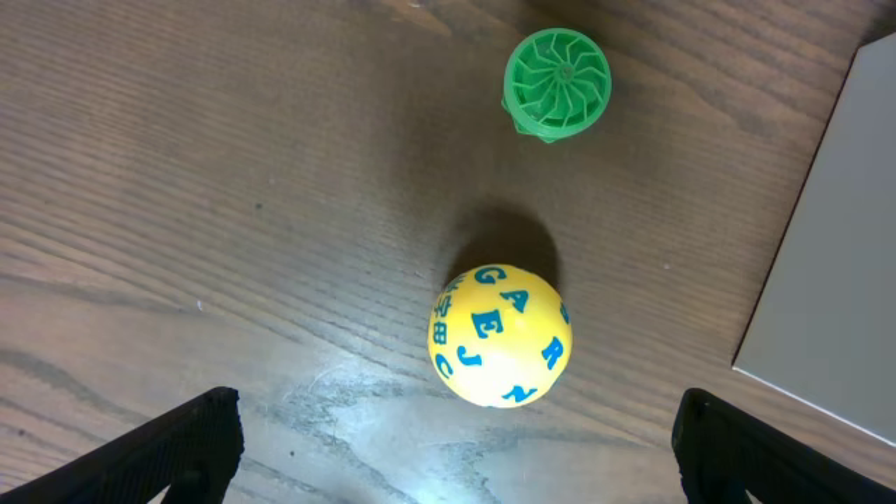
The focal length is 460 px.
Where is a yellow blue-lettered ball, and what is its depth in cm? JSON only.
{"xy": [499, 319], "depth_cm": 18.4}
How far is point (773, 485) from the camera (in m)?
0.07
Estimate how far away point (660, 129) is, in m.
0.24
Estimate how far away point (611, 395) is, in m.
0.25
